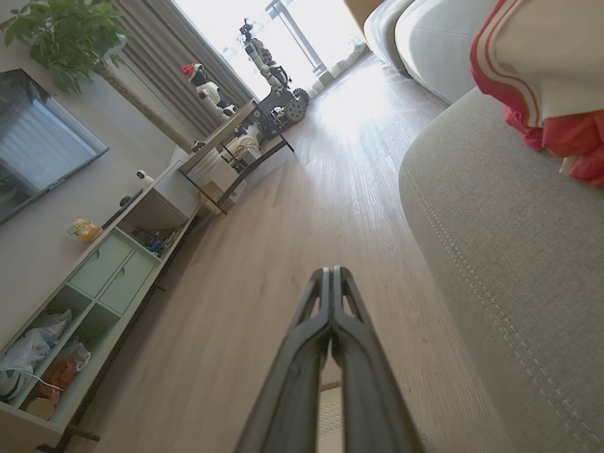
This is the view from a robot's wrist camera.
* **depth margin the point at x=97, y=111 over the point at x=323, y=212:** 1.3 metres
* **the point at x=53, y=372 range from camera:** 1.4 metres
* **the point at x=423, y=354 distance from the point at x=589, y=284:** 0.5 metres
* **camera-to-point at x=27, y=79 distance:** 2.2 metres
* **depth to the point at x=16, y=419:** 1.2 metres
* **depth reading for the point at x=423, y=354:** 0.6 metres
* **the point at x=27, y=79 ↔ the point at x=53, y=372 distance:** 2.0 metres
